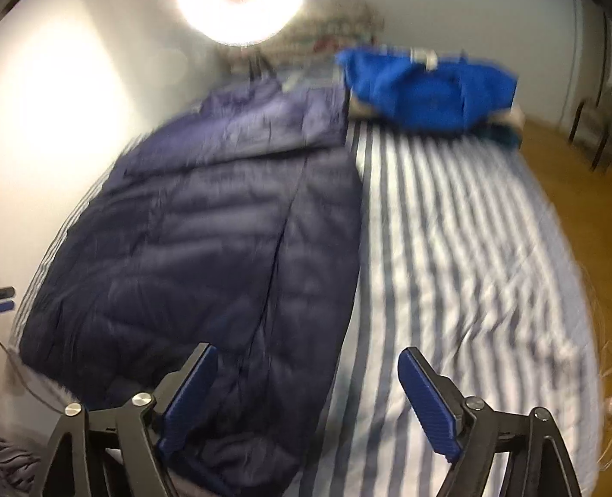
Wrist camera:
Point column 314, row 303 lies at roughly 20 centimeters from the camera.
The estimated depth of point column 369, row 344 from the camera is 19 centimeters.
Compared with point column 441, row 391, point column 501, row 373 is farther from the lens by 8 centimeters.
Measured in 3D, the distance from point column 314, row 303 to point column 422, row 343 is 9 centimeters.
